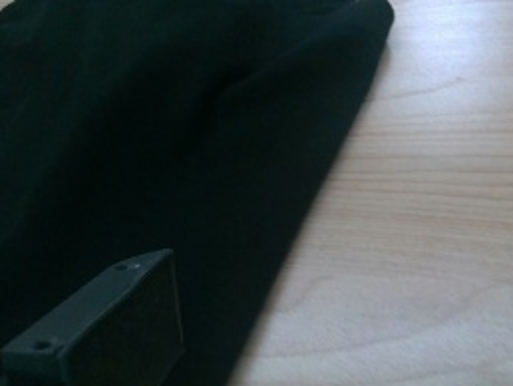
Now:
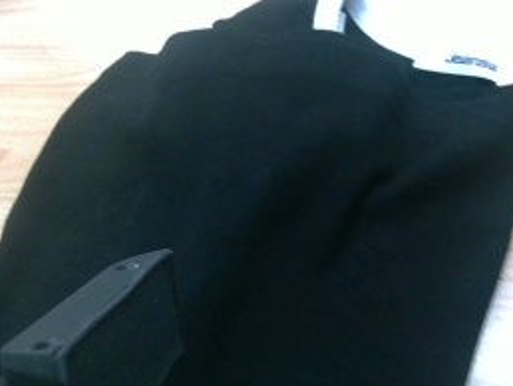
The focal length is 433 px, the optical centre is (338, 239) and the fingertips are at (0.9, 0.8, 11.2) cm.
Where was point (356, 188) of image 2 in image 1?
[211, 82]
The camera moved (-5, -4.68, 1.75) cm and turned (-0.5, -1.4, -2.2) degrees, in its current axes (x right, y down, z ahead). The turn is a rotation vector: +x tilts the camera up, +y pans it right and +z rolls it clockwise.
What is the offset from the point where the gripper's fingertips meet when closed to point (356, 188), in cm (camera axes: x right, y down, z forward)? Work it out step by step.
Same point in image 1: (211, 82)
Lens distortion: small
With the camera's turn undone = (211, 82) rotated by (0.5, 1.4, 2.2) degrees = (228, 74)
Parallax in x = 228 - 356 = -128 px
Pixels from centre = 228 - 338 = -110 px
Depth = (focal length · move right - pixels from centre · move ahead) / parallax = (433 · (-5) - (-110) · 1.75) / (-128) = (-2165 - (-192.5)) / (-128) = -1972.5 / (-128) = 15.4 cm
Right of the camera = (x - centre x) · depth / focal length = (356 - 338) · 15.4 / 433 = 0.6 cm
Down from the camera = (y - centre y) · depth / focal length = (188 - 239) · 15.4 / 433 = -1.8 cm
From the fingertips = (right, down, depth) - fingertips = (0.6, -1.8, 15.4) - (0.9, 0.8, 11.2) = (-0.3, -2.6, 4.2) cm
Between the fingers? no
